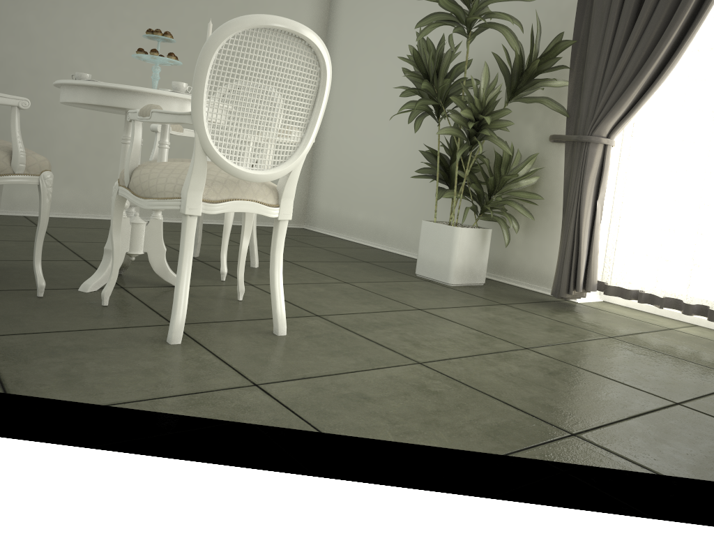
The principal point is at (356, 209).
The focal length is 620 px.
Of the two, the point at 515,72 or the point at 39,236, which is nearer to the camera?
the point at 39,236

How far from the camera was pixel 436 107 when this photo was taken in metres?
3.96

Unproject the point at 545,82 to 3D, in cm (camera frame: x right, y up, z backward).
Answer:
(111, 75, -363)

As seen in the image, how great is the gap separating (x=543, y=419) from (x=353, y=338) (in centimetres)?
79

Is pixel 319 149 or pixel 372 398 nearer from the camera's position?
pixel 372 398

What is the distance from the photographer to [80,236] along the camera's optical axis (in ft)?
12.7

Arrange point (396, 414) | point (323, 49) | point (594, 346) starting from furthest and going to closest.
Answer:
point (594, 346), point (323, 49), point (396, 414)

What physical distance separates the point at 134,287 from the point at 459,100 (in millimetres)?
2006

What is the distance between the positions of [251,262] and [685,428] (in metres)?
2.35

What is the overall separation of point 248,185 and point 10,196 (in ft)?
10.4

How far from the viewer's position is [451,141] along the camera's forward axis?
4.08 metres

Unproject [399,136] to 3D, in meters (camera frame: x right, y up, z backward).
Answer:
(0.34, 0.59, -4.98)

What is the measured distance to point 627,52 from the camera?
3.16m

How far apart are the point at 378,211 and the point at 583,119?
211 cm

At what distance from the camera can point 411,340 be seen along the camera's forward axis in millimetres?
2343

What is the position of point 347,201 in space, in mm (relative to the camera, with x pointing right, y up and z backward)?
(-84, 75, -5483)

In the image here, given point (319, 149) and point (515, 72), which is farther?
point (319, 149)

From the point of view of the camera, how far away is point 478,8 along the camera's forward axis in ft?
11.4

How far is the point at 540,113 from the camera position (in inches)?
155

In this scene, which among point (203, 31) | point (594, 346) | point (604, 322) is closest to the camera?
point (594, 346)

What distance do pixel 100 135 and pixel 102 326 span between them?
310 cm

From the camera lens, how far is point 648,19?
10.2 feet

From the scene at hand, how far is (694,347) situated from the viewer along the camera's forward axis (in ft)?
9.15
